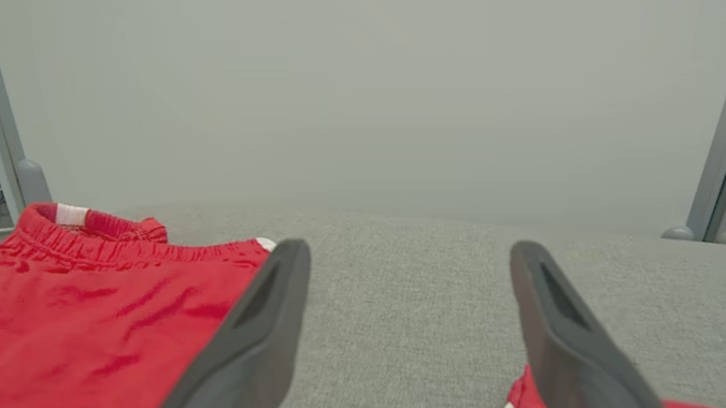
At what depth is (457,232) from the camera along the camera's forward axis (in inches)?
15.70

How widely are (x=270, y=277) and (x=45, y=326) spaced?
0.22 meters

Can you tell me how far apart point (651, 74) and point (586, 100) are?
0.08 meters

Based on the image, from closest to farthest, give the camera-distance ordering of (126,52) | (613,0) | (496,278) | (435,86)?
(496,278) → (613,0) → (435,86) → (126,52)

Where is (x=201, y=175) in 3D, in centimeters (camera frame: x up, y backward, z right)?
(4.1, -80.2, -23.3)

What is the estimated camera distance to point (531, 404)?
0.21 m

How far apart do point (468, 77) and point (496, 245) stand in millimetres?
327

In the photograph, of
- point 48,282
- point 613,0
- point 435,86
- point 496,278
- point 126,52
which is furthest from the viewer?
point 126,52

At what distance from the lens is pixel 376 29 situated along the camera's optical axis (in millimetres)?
647

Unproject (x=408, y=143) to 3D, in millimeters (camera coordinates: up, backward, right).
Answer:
(81, -700, 61)

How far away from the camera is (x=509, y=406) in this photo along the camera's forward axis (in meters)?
0.22

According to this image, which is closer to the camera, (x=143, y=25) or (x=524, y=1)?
(x=524, y=1)

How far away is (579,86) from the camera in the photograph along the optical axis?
0.61m

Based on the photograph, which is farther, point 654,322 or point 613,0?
point 613,0

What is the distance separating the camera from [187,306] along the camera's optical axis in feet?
0.92

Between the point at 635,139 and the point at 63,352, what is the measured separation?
621 millimetres

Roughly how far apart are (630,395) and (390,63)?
0.63m

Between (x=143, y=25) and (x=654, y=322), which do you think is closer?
(x=654, y=322)

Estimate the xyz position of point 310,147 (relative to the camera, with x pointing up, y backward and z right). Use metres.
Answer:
(0.077, -0.738, -0.070)

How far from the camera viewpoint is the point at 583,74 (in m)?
0.61

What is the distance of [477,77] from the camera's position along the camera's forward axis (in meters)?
0.64

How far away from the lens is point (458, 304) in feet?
1.01

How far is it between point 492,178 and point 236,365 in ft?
2.12
